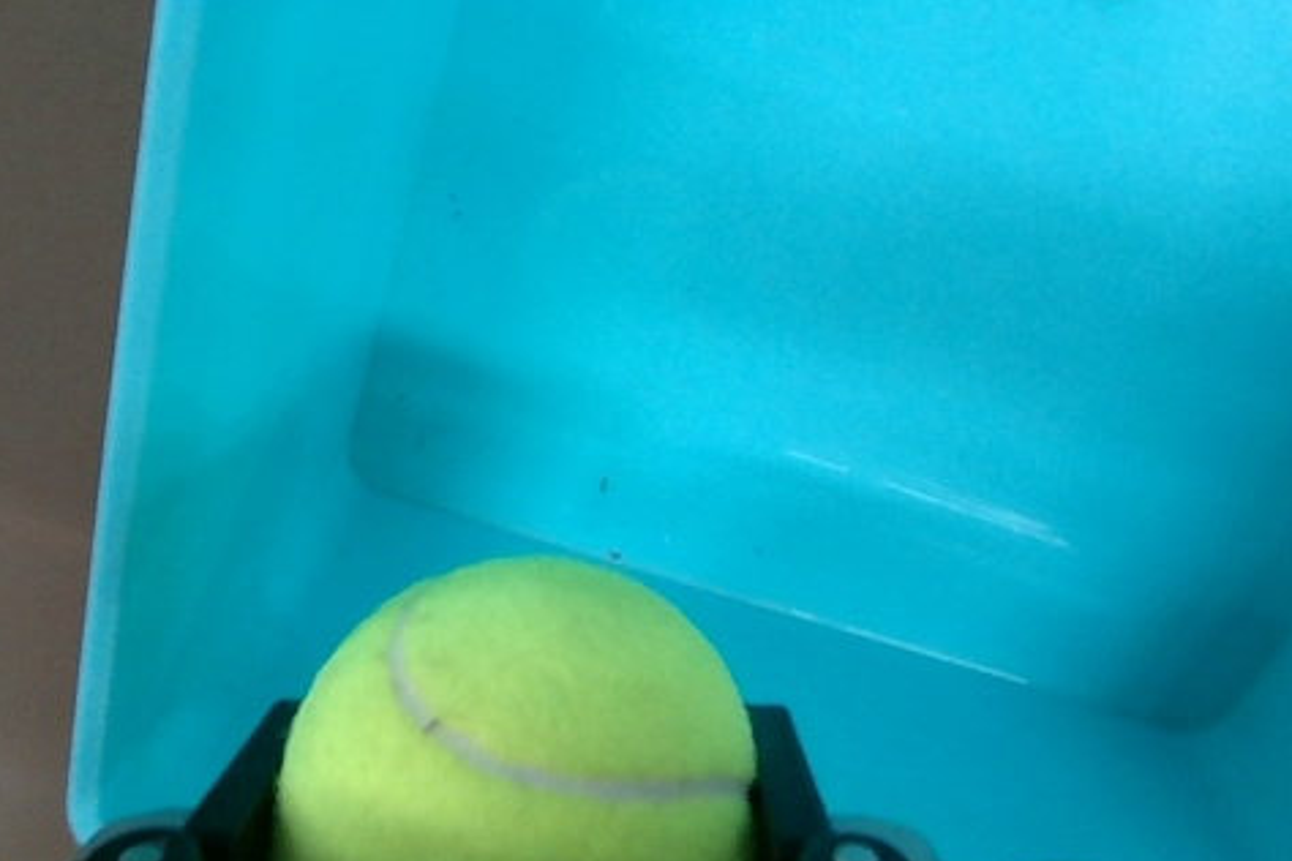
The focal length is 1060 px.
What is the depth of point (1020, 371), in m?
0.227
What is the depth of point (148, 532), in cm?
14.2
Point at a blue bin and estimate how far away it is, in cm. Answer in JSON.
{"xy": [838, 175], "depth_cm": 21.1}
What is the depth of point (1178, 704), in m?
0.258
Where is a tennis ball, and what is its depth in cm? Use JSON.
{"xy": [511, 843], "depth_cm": 11.1}
